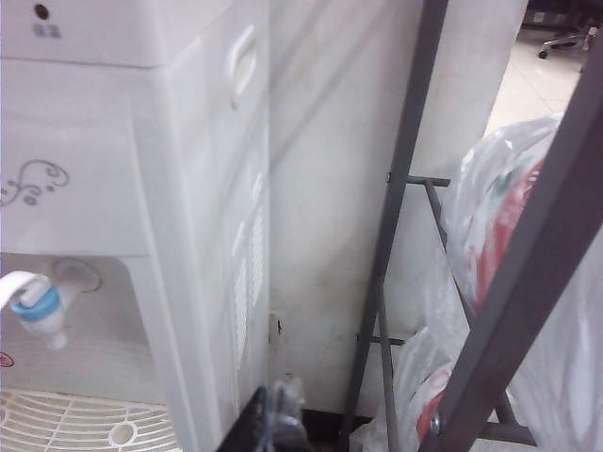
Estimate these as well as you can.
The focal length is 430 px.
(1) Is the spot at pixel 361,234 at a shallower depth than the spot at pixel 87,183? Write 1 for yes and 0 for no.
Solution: 0
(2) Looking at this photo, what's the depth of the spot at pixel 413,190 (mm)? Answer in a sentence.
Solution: The camera is 519mm from the spot at pixel 413,190.
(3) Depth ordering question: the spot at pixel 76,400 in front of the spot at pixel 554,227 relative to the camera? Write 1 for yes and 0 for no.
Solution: 0
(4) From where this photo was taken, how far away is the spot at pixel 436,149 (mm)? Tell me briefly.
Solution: Looks like 498mm.
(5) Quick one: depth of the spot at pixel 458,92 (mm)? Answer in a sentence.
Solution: The depth is 459mm.
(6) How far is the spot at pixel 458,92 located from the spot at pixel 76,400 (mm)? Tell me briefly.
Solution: Close to 487mm.
